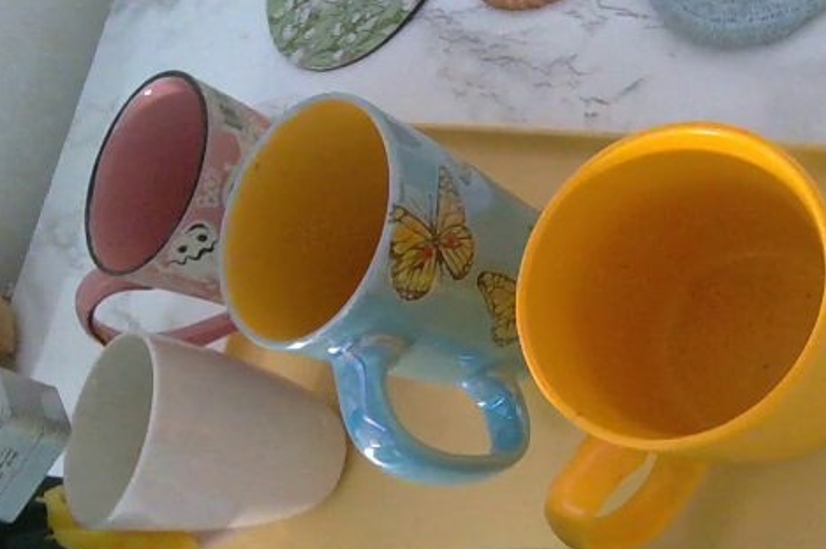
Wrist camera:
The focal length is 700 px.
If this photo were converted to a disparity image with closer points shown lighter, which would be darker, the butterfly mug near 397,224 or the pink mug near 175,145? -> the pink mug
Taking min over x of the image's centre point and the yellow mug near 698,324, which would be picked, the centre or the object? -> the centre
To make the pink mug near 175,145's bounding box enclose the yellow mug near 698,324 as well, do you extend it on the right or left side? -> right
